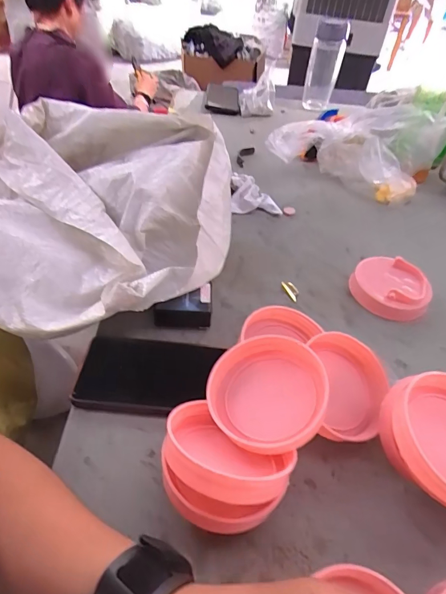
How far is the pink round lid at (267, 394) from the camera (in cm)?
31.8
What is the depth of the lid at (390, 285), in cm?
48.4
